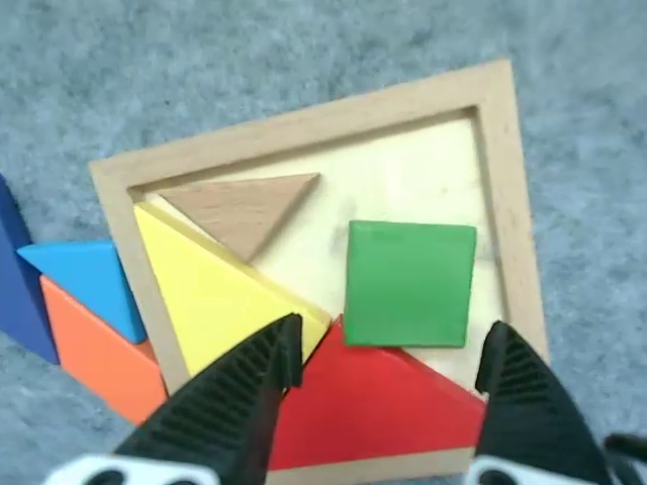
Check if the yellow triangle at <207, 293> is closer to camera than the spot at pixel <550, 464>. no
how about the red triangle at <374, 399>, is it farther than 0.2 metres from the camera no
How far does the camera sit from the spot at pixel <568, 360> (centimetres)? About 14.2 centimetres.
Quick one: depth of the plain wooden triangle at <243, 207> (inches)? 5.2 inches, roughly.
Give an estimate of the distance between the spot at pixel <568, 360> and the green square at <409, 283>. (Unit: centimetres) It's about 5.9 centimetres.
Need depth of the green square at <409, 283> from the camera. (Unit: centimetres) I'd say 12.8 centimetres.
